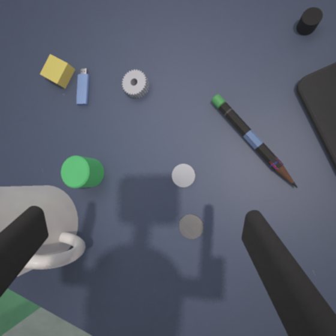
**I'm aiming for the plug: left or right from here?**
left

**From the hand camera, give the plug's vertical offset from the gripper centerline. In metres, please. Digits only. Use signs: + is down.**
-0.066

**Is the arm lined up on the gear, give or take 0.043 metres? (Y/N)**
N

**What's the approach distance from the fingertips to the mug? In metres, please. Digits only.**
0.082

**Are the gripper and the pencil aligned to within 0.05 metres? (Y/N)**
N

